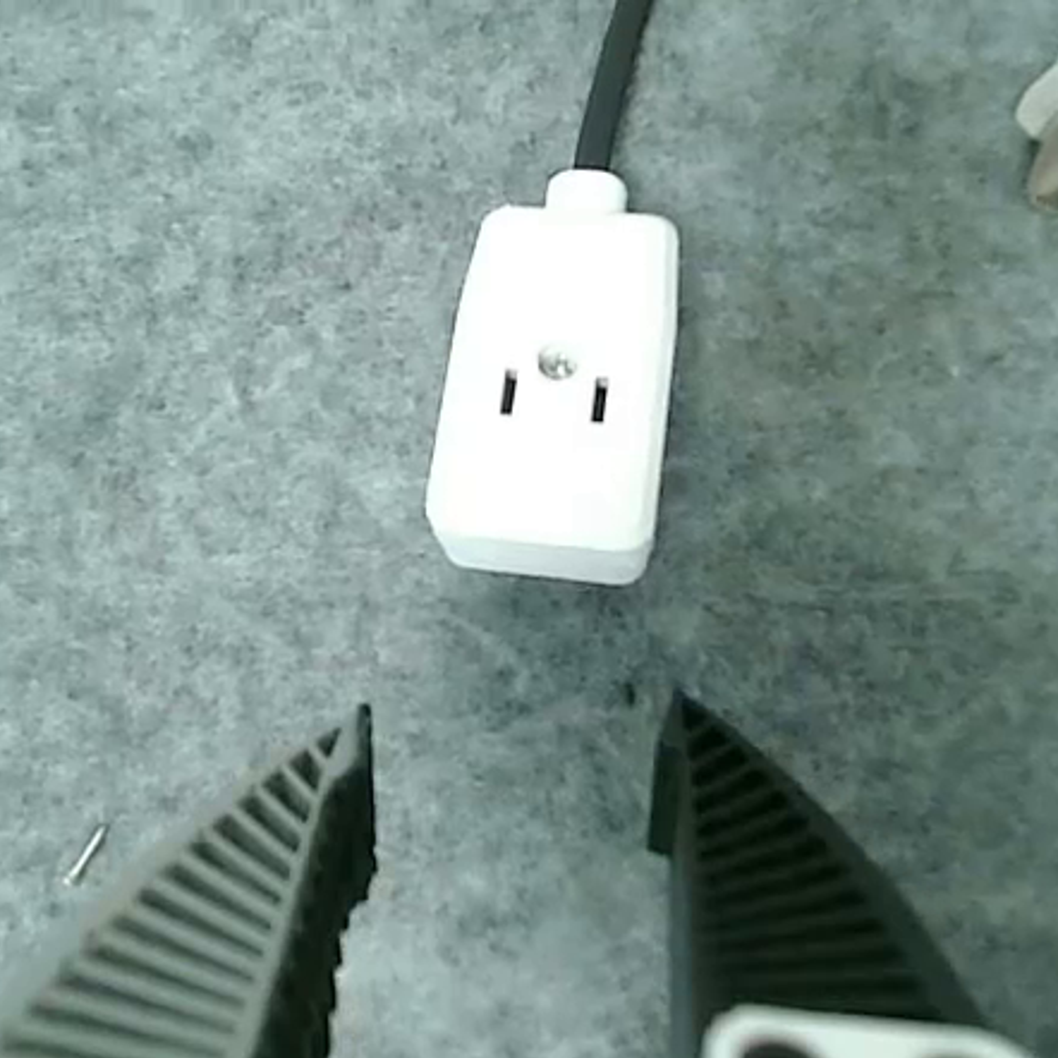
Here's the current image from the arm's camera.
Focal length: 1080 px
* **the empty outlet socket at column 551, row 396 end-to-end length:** 2 inches
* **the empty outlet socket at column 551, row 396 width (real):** 1 inch
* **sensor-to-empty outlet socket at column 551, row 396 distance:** 5 inches
